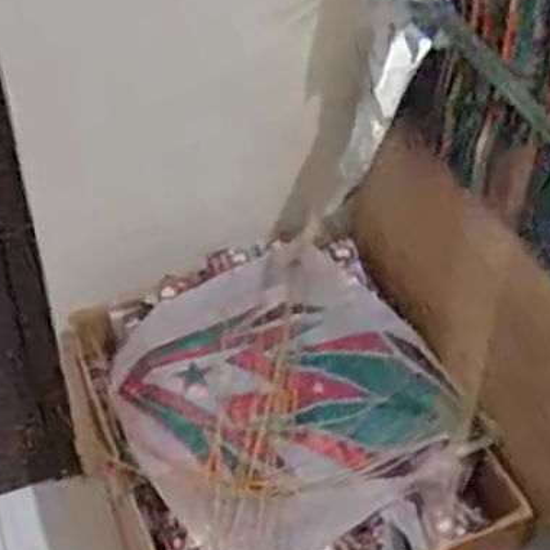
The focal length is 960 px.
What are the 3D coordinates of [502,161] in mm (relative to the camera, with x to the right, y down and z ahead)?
(256, -128, 1059)

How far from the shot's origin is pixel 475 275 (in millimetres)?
1142

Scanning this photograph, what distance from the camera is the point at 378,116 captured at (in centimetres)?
110.4

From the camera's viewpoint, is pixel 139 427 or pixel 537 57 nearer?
pixel 537 57

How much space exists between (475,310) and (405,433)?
173 mm

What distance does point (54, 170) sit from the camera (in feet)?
4.951

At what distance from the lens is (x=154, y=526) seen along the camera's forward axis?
3.766 ft

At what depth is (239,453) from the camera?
116.8cm

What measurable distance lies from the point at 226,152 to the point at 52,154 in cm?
27.1

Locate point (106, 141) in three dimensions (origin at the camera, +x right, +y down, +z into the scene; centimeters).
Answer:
(-26.2, -20.9, 149.9)

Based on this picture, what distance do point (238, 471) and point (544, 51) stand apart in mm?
594

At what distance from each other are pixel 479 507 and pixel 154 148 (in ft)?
2.428

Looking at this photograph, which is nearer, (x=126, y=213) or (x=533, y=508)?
(x=533, y=508)

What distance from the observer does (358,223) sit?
121.1 centimetres

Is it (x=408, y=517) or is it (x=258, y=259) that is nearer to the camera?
(x=408, y=517)

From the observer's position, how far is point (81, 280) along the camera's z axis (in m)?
1.655

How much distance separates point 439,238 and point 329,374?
22.5 cm

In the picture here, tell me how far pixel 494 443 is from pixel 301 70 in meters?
0.589

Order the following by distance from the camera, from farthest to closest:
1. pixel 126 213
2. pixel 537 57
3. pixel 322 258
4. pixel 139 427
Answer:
pixel 126 213 → pixel 322 258 → pixel 139 427 → pixel 537 57

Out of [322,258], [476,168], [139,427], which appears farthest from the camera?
[322,258]

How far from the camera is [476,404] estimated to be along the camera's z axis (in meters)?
1.160

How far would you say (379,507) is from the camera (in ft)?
3.785

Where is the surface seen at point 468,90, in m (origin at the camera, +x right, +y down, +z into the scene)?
(0.217, -0.207, 1.059)
